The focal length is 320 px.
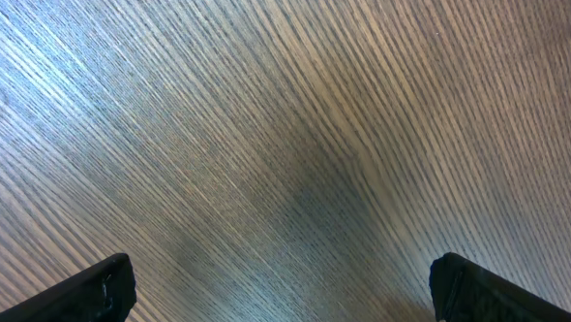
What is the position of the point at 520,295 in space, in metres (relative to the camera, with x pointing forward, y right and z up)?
(0.066, 0.051, -0.029)

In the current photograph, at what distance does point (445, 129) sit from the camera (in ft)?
0.417

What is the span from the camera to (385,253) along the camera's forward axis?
5.89 inches

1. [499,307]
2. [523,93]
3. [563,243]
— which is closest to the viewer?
[499,307]

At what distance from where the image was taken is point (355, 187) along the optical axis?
13.7 centimetres

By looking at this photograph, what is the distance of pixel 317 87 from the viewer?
0.121m

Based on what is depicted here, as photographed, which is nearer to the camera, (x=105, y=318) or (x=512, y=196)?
(x=105, y=318)

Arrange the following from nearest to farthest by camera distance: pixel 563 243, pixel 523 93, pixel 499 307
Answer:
pixel 499 307
pixel 523 93
pixel 563 243

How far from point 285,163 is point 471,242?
9.7 centimetres

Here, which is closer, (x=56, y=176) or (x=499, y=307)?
(x=499, y=307)

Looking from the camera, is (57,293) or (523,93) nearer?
(57,293)

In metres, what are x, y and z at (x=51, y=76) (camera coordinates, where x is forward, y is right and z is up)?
(0.121, -0.090, 0.033)

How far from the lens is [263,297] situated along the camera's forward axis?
0.160 m

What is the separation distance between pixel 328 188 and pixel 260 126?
0.131 feet

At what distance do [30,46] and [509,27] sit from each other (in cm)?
17.8

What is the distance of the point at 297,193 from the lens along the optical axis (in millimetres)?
138

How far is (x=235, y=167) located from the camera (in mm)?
134

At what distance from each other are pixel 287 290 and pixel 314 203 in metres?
0.051

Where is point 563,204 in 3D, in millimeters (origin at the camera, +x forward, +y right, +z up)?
(139, 125, -19)

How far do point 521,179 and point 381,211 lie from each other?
0.062 m

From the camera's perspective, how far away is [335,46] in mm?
116

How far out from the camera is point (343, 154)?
0.431ft

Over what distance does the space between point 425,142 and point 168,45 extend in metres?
0.108
